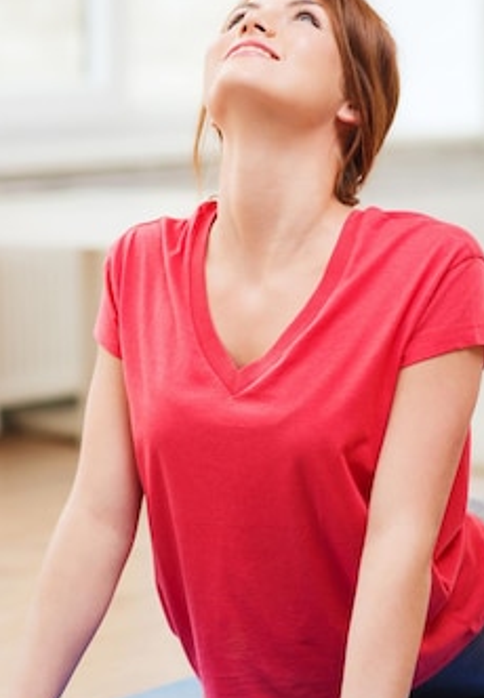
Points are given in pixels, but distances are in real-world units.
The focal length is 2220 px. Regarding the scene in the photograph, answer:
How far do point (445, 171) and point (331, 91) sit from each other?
4.10 meters

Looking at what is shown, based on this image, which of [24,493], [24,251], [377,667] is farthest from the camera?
[24,251]

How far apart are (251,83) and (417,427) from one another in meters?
0.36

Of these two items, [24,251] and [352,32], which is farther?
[24,251]

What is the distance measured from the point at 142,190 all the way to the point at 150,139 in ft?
0.67

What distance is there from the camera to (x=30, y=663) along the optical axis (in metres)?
2.14

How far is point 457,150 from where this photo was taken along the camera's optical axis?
20.6 ft

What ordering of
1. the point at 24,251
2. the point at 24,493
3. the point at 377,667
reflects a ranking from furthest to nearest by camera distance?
the point at 24,251 → the point at 24,493 → the point at 377,667

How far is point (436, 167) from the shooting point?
6193 mm

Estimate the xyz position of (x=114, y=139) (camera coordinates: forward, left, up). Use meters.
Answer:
(5.35, 0.31, 0.51)

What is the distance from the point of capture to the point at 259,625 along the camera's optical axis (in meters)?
2.14

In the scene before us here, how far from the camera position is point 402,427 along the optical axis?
2.06m

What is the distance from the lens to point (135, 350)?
86.4 inches

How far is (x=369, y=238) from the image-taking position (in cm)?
216

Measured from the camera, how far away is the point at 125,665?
277cm

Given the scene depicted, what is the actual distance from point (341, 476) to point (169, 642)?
0.88 meters

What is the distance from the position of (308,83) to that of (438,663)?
60 centimetres

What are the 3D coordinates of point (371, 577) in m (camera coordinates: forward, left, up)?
(2.03, -0.12, -0.21)

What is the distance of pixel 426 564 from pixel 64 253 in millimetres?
3014

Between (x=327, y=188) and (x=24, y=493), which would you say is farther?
(x=24, y=493)

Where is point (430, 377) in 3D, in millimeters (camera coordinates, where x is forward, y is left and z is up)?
(2068, -176, -26)

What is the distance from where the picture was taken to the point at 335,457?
81.5 inches
